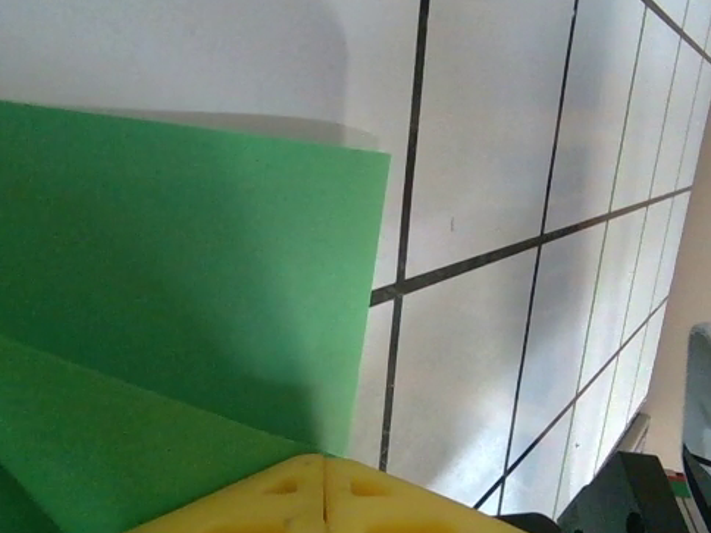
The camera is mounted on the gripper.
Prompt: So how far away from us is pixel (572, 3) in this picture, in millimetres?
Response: Looks like 201 mm.

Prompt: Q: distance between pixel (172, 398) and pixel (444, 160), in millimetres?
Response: approx 92 mm

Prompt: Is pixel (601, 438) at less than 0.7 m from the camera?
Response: yes

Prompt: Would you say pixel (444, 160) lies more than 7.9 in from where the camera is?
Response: no

